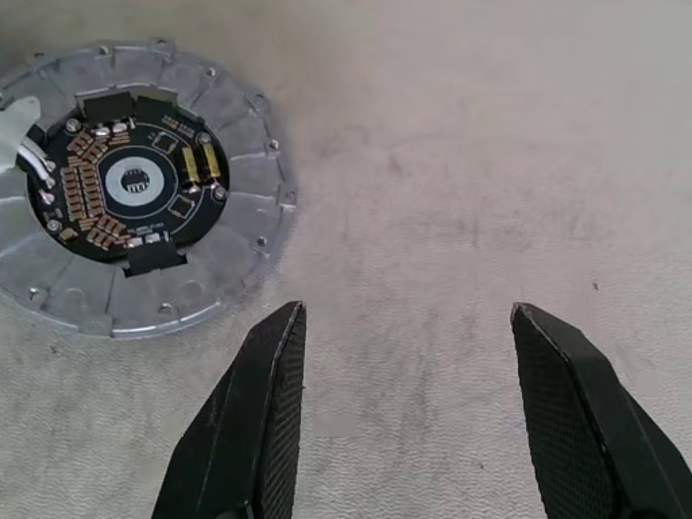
Q1. For this image, determine the depth of point column 333, row 150.
A1. From the viewpoint of this photo, point column 333, row 150 is 18.4 cm away.

Q2. Pick the farther one: point column 31, row 193 or point column 275, row 89.
A2. For point column 31, row 193 versus point column 275, row 89, the deeper object is point column 275, row 89.

Q3. What's the distance to point column 478, row 103 from the camera position?
A3. From the lens, point column 478, row 103 is about 19.9 cm away.

Q4. Which is more close to camera, point column 340, row 233 or point column 629, row 72?
A4. Of point column 340, row 233 and point column 629, row 72, the shallower in depth is point column 340, row 233.

Q5. Tell me if point column 594, row 130 is beyond 40 cm from the camera. Answer yes or no.
A5. no

Q6. If you stretched a string from point column 340, row 233 straight to point column 629, row 72, how long would it be?
A6. The estimated distance from point column 629, row 72 to point column 340, row 233 is 13.9 cm.

Q7. How distant is point column 275, row 89 from point column 478, row 103?
A7. distance from point column 478, row 103 to point column 275, row 89 is roughly 7.6 cm

